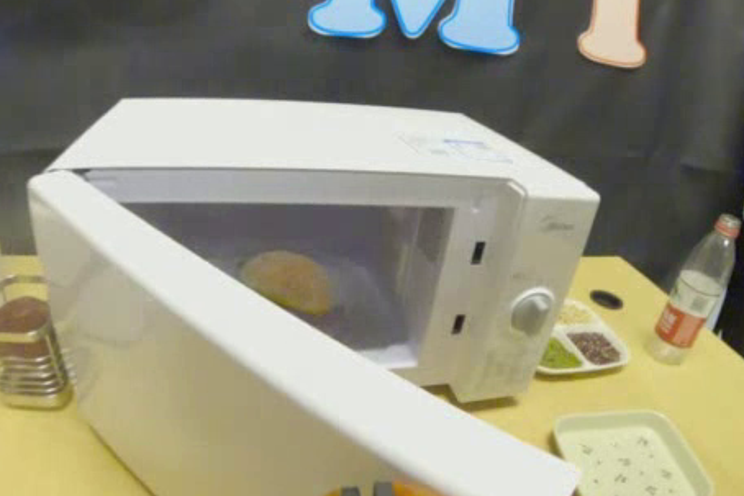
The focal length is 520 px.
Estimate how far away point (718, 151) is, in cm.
92.2
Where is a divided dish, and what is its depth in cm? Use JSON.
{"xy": [576, 349], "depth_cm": 61.2}
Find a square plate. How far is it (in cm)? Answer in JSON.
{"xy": [633, 468], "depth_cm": 45.2}
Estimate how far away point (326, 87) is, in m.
0.754
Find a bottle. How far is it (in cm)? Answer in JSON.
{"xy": [690, 290], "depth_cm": 56.5}
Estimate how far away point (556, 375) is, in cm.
58.6
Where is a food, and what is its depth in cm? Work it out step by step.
Position in the image: (289, 277)
Edge pixels: (250, 260), (333, 301)
Apparent size = √((333 - 250)² + (301 - 260)²) = 93 px
Real size ≈ 10.6 cm
Distance = focal length × real size / apparent size = 520 × 10.6 / 93 = 59.3 cm
